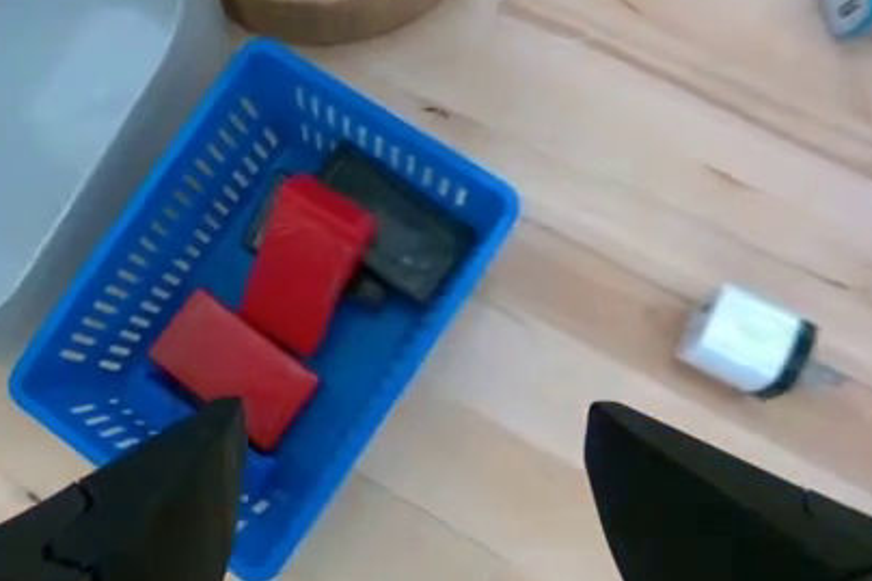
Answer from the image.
A vertical line sweeps across the photo from left to right. Which does it reach last, the red block seen at 214,355 or the white plug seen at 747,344? The white plug.
If the arm must grab whichever item is horizontally nearer the right edge of the image, which does it take, the red block seen at 214,355 or the white plug? The white plug.
